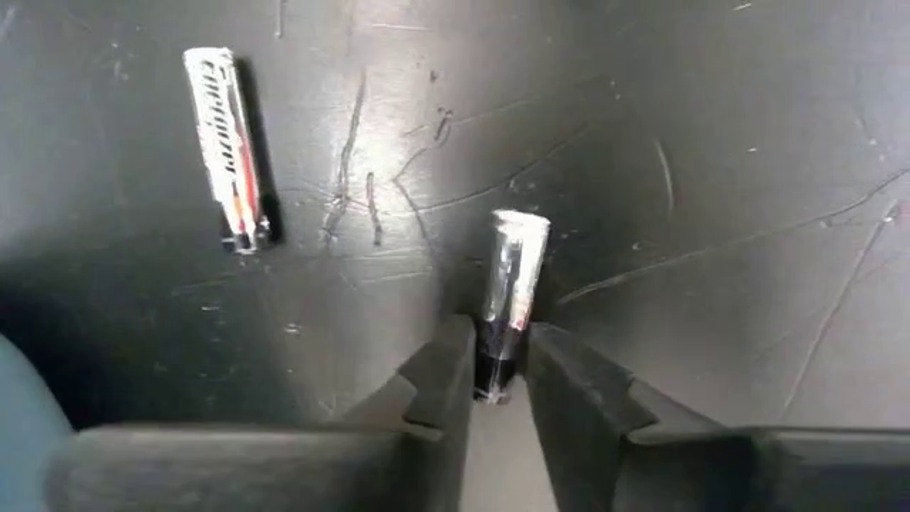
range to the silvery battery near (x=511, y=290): 9.4 cm
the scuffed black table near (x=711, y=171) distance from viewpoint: 8.8 cm
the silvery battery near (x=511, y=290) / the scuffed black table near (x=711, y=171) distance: 4.5 cm
